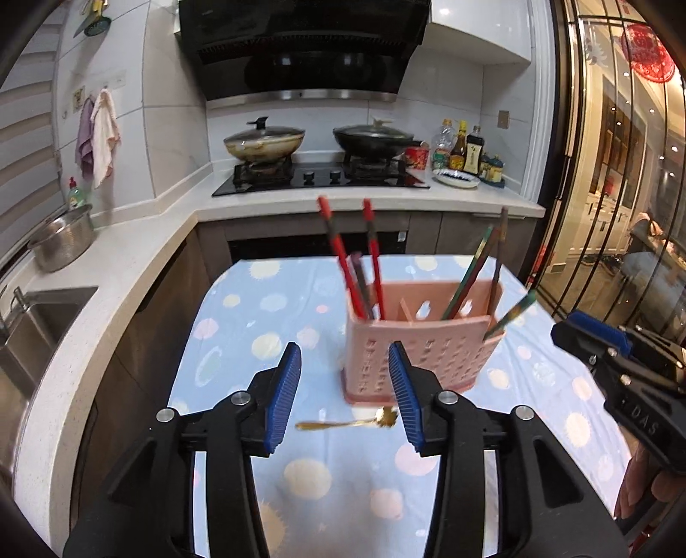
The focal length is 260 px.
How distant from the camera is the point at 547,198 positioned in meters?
0.862

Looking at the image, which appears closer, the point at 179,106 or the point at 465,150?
the point at 179,106

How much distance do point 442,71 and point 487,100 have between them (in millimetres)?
291

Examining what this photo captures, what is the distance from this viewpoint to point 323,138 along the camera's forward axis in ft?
3.777

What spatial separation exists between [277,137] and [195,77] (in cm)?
56.2

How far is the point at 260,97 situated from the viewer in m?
0.943

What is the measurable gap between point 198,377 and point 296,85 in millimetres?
1164

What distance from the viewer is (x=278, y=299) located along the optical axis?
45.4 centimetres

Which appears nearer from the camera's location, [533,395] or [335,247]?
[335,247]

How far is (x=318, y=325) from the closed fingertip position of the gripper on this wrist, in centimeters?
28.3

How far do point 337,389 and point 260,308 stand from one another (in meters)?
0.201

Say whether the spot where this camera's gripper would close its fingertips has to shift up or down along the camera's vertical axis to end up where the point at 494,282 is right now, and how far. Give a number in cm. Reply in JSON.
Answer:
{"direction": "up", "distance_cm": 3.0}

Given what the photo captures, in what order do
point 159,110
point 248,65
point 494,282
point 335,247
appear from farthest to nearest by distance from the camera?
1. point 248,65
2. point 159,110
3. point 494,282
4. point 335,247

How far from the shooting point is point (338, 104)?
1061 mm

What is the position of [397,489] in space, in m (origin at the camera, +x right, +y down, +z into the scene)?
(0.057, 0.223, 0.210)

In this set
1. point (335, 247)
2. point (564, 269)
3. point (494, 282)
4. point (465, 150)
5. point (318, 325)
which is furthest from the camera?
point (564, 269)

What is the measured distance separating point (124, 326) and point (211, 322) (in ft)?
0.571

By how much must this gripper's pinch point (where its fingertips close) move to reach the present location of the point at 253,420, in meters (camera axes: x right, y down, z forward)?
(-0.028, 0.009, -0.061)

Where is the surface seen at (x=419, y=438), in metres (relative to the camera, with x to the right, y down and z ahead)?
(0.022, 0.047, 0.065)

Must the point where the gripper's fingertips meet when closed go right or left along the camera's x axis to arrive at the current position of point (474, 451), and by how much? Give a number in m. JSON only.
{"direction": "right", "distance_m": 0.035}

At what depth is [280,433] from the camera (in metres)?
0.076

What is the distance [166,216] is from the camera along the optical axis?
0.656 metres

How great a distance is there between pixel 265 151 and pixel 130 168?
18.65 inches

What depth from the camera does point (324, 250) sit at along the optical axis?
2.809 ft

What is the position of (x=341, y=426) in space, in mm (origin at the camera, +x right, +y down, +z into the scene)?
(-3, 173, 274)

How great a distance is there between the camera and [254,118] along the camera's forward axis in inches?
40.83
